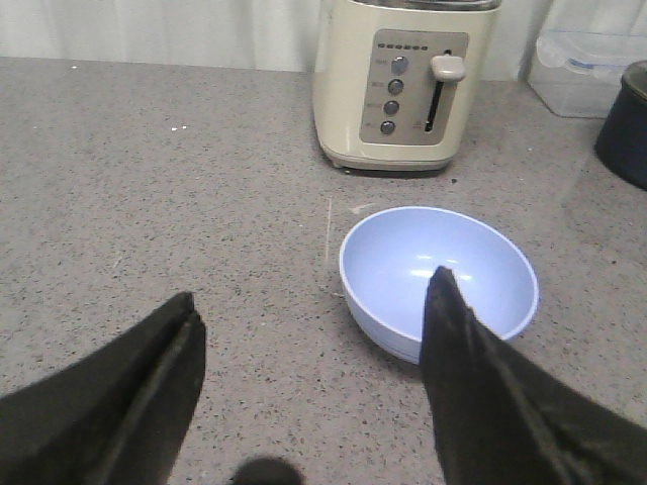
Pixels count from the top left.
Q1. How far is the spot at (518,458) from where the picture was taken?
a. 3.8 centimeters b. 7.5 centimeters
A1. b

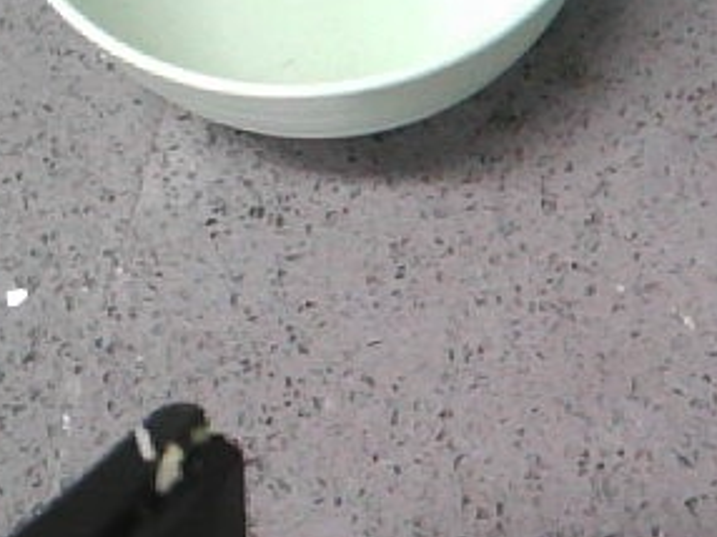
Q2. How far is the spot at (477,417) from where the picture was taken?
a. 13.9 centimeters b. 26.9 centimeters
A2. b

